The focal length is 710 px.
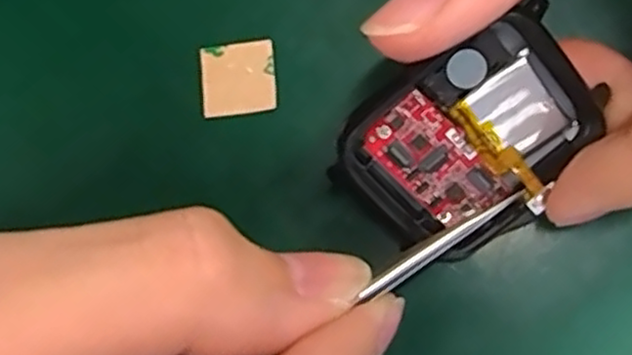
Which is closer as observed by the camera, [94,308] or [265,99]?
[94,308]

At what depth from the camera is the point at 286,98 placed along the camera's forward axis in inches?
5.90

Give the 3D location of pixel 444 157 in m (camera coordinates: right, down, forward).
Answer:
(0.024, -0.004, 0.128)

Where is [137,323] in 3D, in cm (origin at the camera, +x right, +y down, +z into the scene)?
(-2.3, 1.9, 10.2)

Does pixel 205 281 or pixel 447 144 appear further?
pixel 447 144

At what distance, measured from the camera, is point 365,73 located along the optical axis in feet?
0.48

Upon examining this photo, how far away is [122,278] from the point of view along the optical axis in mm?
102

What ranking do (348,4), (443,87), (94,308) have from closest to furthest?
(94,308) → (443,87) → (348,4)

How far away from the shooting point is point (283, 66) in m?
0.15

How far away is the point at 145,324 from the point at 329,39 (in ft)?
0.24

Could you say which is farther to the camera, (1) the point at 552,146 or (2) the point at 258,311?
(1) the point at 552,146

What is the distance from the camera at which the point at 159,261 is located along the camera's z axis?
10.3 centimetres

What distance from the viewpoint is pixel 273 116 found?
15.1cm

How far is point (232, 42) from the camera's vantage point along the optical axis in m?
0.15

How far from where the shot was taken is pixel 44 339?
99mm

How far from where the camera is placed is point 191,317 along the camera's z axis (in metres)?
0.10

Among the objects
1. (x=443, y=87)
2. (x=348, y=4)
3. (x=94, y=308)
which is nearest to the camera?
(x=94, y=308)

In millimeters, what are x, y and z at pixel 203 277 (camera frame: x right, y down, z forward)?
(-15, 14, 103)

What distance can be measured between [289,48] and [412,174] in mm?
41

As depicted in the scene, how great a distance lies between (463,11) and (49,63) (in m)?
0.09

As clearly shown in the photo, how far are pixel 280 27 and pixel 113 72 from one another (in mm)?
36

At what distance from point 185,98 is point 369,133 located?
4.7 cm

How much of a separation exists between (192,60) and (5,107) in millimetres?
39
